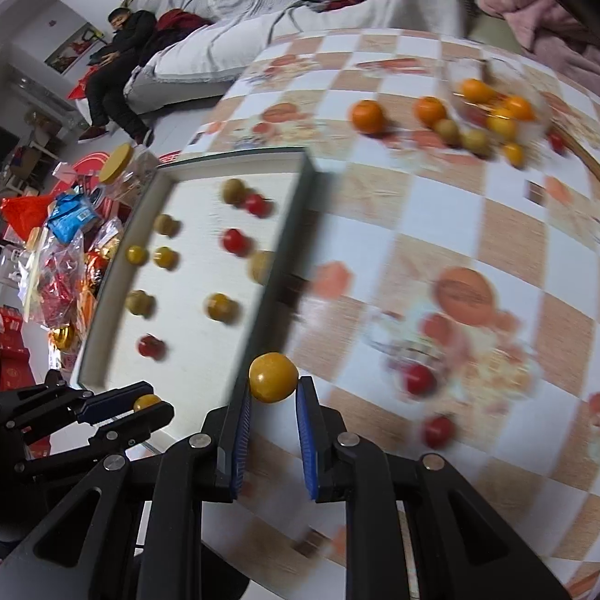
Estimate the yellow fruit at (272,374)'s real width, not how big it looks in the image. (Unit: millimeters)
I'd say 22 mm.
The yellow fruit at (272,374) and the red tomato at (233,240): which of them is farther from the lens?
The red tomato is further away.
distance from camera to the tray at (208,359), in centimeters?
It's about 24.2 cm away.
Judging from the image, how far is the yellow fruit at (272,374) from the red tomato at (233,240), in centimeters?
Roughly 15.6 cm.
